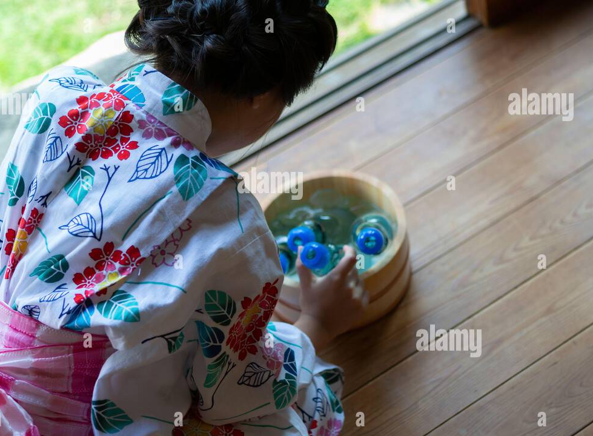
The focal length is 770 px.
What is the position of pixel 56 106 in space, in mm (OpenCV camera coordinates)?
(-313, -146, 991)

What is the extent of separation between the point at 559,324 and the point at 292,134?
757 mm

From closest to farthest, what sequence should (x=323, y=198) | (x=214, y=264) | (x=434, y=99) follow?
1. (x=214, y=264)
2. (x=323, y=198)
3. (x=434, y=99)

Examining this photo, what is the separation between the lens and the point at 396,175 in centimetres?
170

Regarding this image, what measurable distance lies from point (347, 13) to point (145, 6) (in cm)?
132

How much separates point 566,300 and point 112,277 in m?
0.91

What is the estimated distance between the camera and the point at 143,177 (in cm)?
91

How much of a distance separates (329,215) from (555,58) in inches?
29.9

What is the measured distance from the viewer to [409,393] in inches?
53.9

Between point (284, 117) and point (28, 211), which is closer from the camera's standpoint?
point (28, 211)

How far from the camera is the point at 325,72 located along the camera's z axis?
6.50 ft

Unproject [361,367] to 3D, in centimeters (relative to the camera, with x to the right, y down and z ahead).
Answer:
(12, 27, 142)

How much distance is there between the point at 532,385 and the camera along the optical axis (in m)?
1.34

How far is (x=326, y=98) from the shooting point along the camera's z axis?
1904mm

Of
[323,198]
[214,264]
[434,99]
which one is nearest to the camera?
[214,264]

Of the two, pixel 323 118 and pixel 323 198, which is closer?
pixel 323 198

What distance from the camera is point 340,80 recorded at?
1.94m

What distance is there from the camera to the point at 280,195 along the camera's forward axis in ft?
4.91

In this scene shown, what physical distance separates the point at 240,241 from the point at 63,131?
0.89 feet

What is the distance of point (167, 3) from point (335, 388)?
72 cm

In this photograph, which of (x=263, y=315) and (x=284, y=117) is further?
(x=284, y=117)

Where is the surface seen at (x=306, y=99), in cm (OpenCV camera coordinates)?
(2, -29, 190)

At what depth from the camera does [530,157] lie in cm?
169
